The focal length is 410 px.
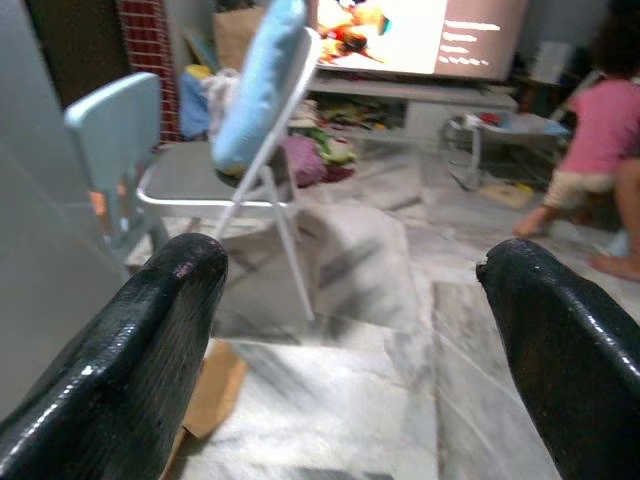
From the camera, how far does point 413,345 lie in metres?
1.121

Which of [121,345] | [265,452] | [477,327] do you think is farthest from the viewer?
[477,327]

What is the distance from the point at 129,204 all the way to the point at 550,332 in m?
1.022

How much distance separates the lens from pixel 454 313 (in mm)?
1235

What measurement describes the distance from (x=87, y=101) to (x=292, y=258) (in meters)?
0.551

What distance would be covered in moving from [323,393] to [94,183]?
2.265ft

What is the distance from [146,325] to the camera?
64 mm

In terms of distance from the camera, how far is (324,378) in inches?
39.90

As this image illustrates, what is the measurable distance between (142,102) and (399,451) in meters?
0.992

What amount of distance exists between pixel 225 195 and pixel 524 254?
0.912 m

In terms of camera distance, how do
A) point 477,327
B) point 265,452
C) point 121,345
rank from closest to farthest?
point 121,345 → point 265,452 → point 477,327

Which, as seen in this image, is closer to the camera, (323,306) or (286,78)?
(286,78)

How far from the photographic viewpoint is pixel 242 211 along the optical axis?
943mm

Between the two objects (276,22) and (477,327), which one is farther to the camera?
(477,327)

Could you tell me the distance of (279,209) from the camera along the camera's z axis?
3.086 ft

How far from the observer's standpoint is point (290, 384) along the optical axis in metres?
0.995

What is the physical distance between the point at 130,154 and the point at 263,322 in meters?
0.559

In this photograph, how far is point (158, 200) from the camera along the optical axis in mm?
924

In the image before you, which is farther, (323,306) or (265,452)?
(323,306)

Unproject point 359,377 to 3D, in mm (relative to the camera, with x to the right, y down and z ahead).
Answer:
(100, 361, 1023)

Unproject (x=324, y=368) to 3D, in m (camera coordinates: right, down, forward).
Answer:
(0.012, 0.342, 1.038)

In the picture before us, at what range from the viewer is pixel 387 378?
1.026m

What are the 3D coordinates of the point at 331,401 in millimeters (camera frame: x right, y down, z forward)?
(28, 398, 965)
